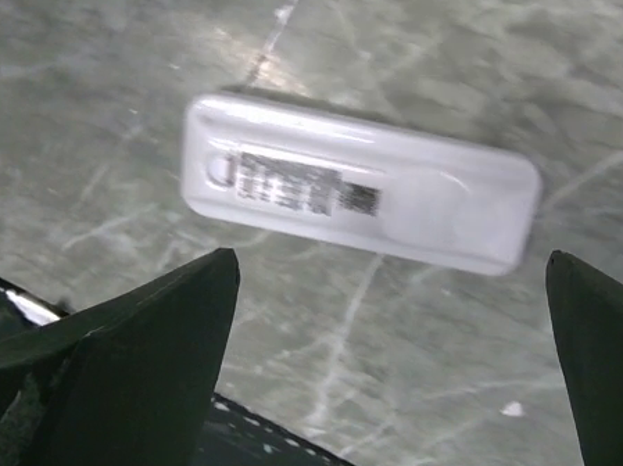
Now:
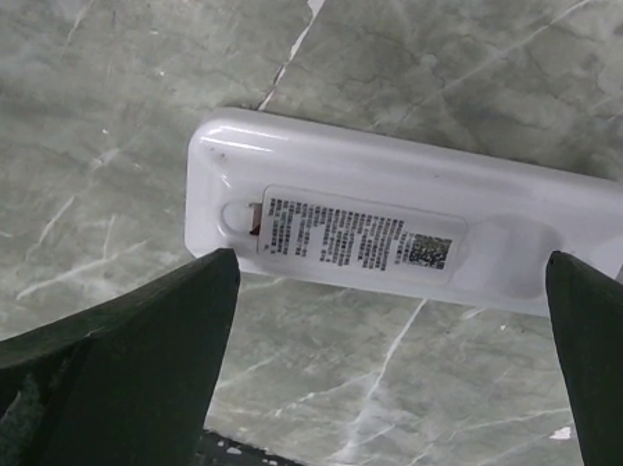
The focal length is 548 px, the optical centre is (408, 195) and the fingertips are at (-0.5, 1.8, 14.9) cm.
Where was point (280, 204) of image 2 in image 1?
[249, 157]
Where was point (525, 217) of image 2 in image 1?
[438, 174]
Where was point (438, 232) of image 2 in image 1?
[368, 183]
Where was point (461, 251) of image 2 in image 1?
[388, 201]
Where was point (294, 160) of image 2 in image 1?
[260, 123]
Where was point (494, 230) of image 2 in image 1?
[414, 185]
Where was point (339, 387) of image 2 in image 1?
[309, 346]
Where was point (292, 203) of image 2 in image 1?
[258, 156]
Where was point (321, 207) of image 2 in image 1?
[279, 160]
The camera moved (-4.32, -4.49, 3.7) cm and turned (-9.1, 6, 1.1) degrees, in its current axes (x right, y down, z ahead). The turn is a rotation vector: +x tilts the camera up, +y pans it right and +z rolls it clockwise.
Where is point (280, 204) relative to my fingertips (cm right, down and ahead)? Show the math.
In image 1: (249, 157)
Lens distortion: small
Corrected for the turn = (249, 157) rotated by (9.1, -6, -1.1) degrees = (178, 68)
Disparity in y = 68 - 204 = -136 px
Pixels from centre = 68 - 195 = -127 px
Depth = (focal length × move down - pixels from centre × move ahead) / disparity = (548 × (-4.49) - (-127) × 3.7) / (-136) = (-2460.52 - (-469.9)) / (-136) = -1990.62 / (-136) = 14.6 cm
Right of the camera = (x - centre x) × depth / focal length = (280 - 408) × 14.6 / 548 = -3.4 cm
Down from the camera = (y - centre y) × depth / focal length = (204 - 195) × 14.6 / 548 = 0.2 cm
From the fingertips = (right, down, depth) - fingertips = (-3.4, 0.2, 14.6) - (-0.5, 1.8, 14.9) = (-2.9, -1.6, -0.3) cm
Is that point where the fingertips would close? maybe
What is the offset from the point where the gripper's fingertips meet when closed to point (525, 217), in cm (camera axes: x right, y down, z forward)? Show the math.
In image 1: (438, 174)
Lens distortion: small
Corrected for the turn = (438, 174) rotated by (9.1, -6, -1.1) degrees = (379, 85)
Disparity in x = 379 - 525 = -146 px
Pixels from centre = 379 - 408 = -29 px
Depth = (focal length × move right - pixels from centre × move ahead) / disparity = (548 × (-4.32) - (-29) × 3.7) / (-146) = (-2367.36 - (-107.3)) / (-146) = -2260.06 / (-146) = 15.5 cm
Right of the camera = (x - centre x) × depth / focal length = (525 - 408) × 15.5 / 548 = 3.3 cm
Down from the camera = (y - centre y) × depth / focal length = (217 - 195) × 15.5 / 548 = 0.6 cm
From the fingertips = (right, down, depth) - fingertips = (3.3, 0.6, 15.5) - (-0.5, 1.8, 14.9) = (3.8, -1.2, 0.6) cm
Is that point where the fingertips would close? maybe
